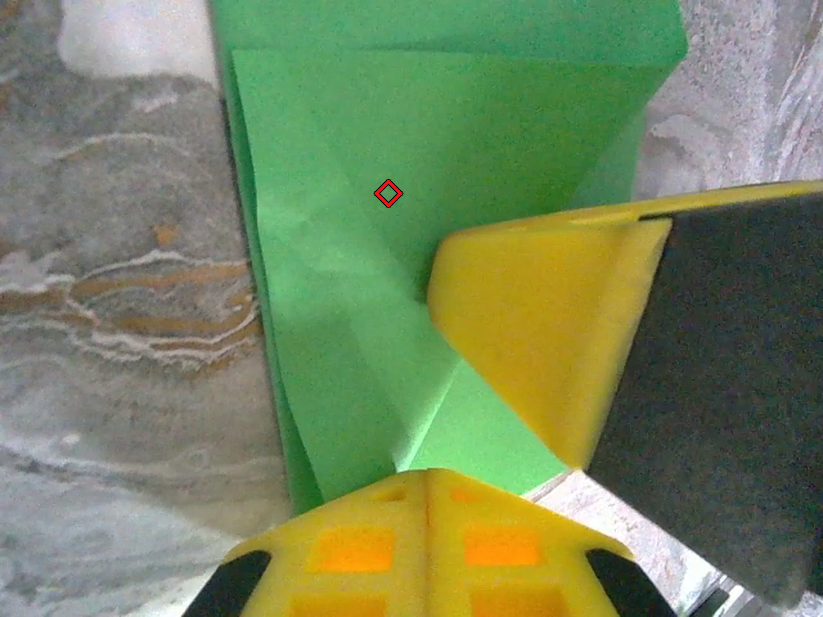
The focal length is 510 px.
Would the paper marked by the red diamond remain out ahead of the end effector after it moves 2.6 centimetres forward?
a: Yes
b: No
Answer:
b
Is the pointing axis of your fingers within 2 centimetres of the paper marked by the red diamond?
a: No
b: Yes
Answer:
a
